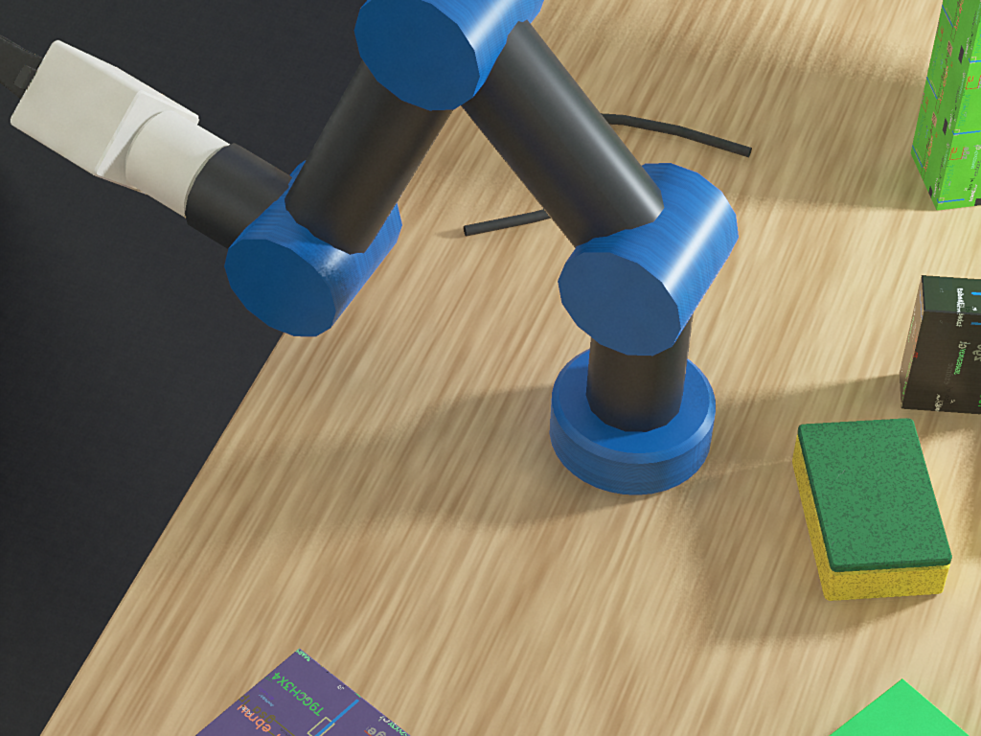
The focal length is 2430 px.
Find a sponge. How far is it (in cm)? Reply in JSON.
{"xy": [871, 509], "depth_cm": 130.9}
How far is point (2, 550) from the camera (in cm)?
223.6
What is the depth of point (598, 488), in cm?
135.0
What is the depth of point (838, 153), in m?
1.547
